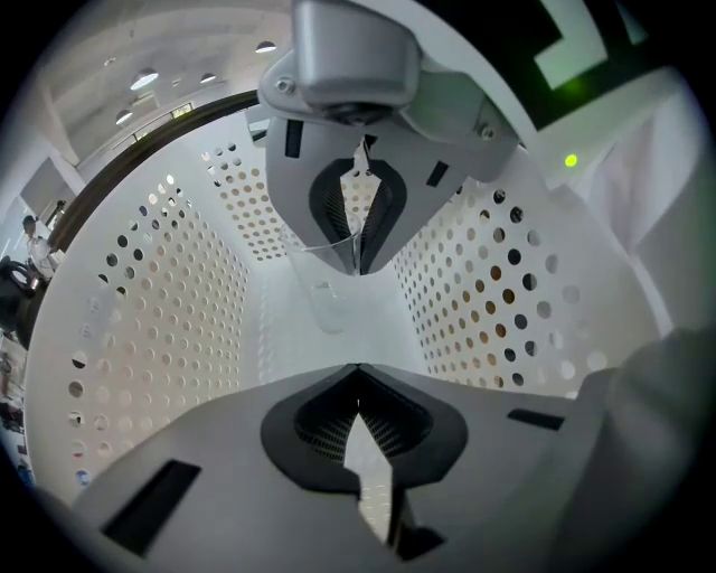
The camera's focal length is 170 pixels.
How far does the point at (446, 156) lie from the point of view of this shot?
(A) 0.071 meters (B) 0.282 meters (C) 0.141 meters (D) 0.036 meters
A
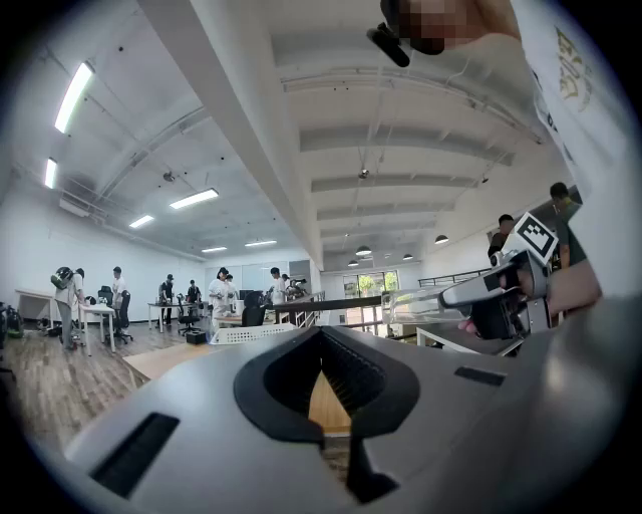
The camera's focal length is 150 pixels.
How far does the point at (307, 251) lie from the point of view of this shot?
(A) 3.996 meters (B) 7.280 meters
A
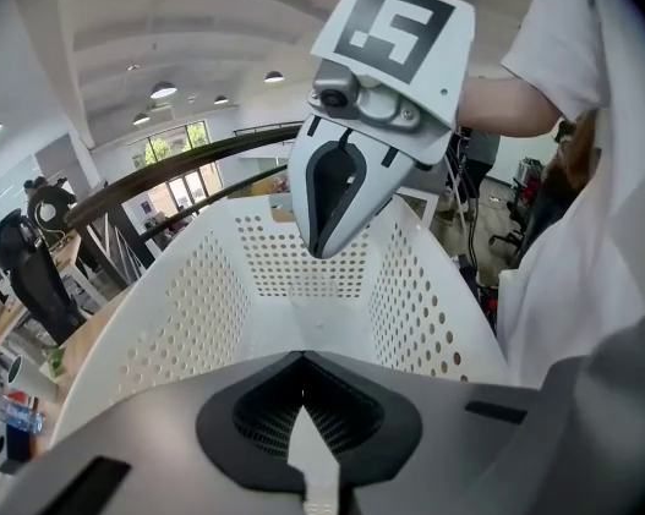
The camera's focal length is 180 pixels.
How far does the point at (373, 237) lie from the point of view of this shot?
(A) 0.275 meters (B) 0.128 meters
A
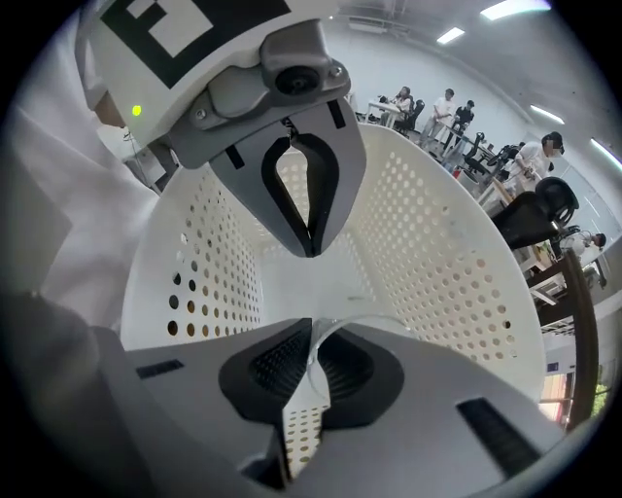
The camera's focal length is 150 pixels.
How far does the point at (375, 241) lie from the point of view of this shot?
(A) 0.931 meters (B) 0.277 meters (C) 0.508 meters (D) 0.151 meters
B
